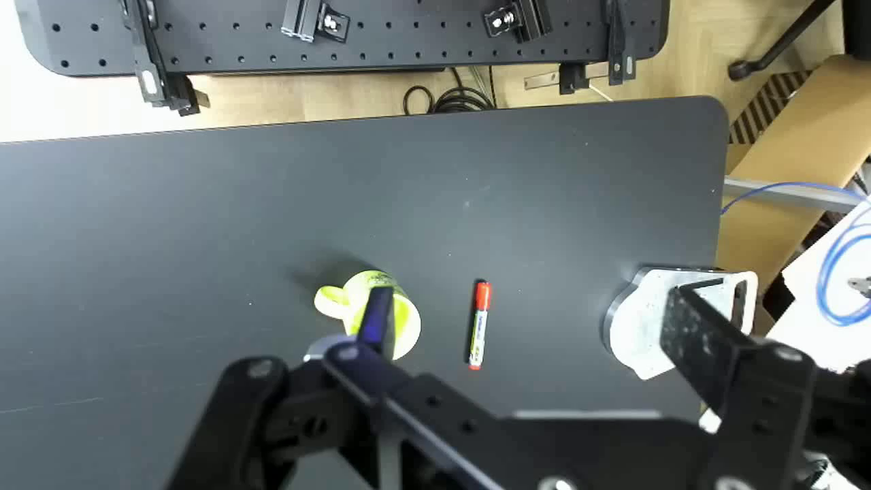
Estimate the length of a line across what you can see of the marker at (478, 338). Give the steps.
Actual size ≈ 13.2 cm
Edge pixels: (475, 370), (484, 282)
Size in pixels = √((484 − 475)² + (370 − 282)²) = 88 px
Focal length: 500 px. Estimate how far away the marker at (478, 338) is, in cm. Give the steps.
Depth = focal length × actual size ÷ size in pixels = 500 × 13.2 ÷ 88 = 75.0 cm
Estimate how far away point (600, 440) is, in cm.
9.0
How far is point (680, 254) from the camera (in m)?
0.802
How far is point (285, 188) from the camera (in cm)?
60.2
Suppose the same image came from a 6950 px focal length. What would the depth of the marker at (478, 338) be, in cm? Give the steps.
Depth = focal length × actual size ÷ size in pixels = 6950 × 13.2 ÷ 88 = 1042.5 cm
